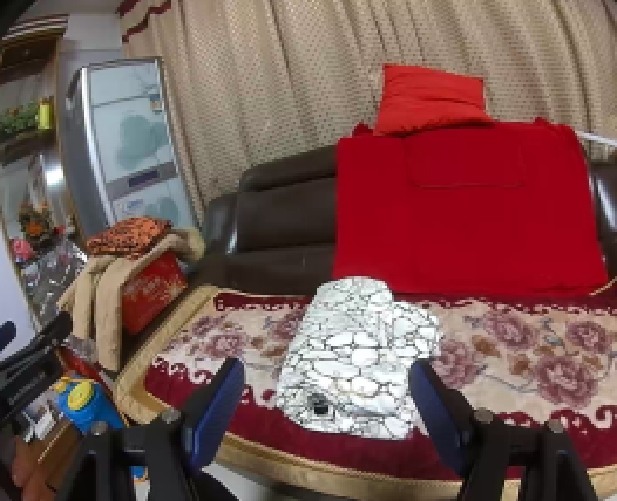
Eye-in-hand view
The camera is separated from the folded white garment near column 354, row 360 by 38 centimeters.
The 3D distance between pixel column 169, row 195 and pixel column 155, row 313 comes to 70 centimeters.
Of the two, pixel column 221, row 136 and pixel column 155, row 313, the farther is pixel column 221, row 136.
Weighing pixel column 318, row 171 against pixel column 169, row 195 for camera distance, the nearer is pixel column 318, row 171.
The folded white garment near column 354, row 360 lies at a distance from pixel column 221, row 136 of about 122 centimeters.
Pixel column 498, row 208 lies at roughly 62 centimeters from the camera.
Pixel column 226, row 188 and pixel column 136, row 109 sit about 68 centimeters from each other.
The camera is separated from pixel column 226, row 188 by 133 centimeters.
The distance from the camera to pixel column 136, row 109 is 103 centimeters.
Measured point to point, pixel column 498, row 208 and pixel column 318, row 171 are 61 centimeters apart.
